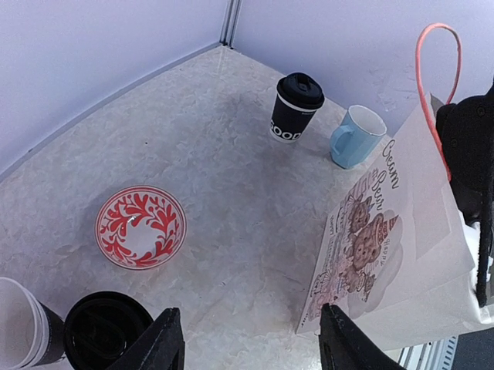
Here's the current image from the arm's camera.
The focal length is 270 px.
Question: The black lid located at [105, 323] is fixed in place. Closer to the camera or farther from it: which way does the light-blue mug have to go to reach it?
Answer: closer

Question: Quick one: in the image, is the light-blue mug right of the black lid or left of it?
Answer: right

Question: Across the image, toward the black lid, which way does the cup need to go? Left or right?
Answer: left

